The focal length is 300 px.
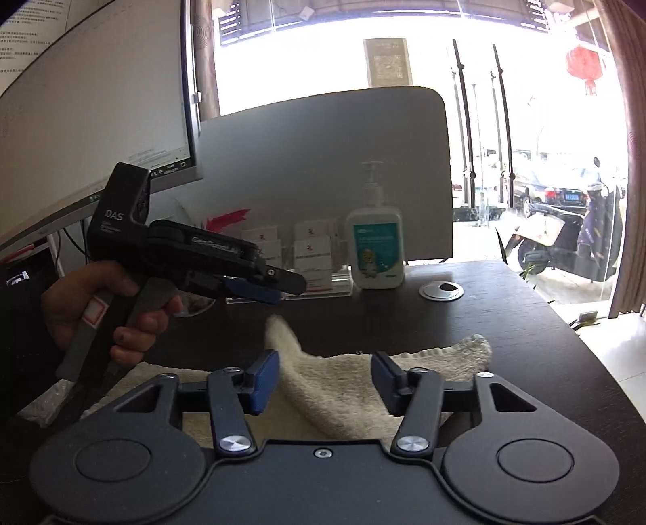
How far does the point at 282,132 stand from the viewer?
0.43m

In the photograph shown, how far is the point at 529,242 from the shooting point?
2.26 meters

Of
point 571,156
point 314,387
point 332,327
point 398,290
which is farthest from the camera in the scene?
point 571,156

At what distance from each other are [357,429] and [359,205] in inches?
13.69

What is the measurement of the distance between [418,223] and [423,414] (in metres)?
0.44

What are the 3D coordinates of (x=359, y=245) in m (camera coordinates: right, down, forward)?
(0.050, -0.054, 0.436)

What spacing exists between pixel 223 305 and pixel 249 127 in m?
0.29

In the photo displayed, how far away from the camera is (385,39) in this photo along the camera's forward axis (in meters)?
0.98

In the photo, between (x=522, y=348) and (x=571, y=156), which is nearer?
(x=522, y=348)

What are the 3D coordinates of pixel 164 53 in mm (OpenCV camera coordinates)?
(-197, -280, 251)

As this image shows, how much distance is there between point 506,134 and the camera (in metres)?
1.04

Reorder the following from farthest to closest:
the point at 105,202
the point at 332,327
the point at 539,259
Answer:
1. the point at 539,259
2. the point at 332,327
3. the point at 105,202

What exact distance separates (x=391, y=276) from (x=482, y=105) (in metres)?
1.15

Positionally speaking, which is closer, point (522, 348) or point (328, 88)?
point (522, 348)

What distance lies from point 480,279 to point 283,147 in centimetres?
37.2

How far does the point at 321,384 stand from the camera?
0.879 ft

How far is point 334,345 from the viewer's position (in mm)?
340

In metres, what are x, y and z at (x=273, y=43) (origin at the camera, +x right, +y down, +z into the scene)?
(-0.499, -2.320, 2.235)

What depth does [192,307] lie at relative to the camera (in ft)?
1.48

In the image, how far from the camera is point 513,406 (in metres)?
0.07

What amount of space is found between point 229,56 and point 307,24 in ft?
2.82

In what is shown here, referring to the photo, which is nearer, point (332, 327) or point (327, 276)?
point (332, 327)

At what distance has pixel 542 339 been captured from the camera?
273mm
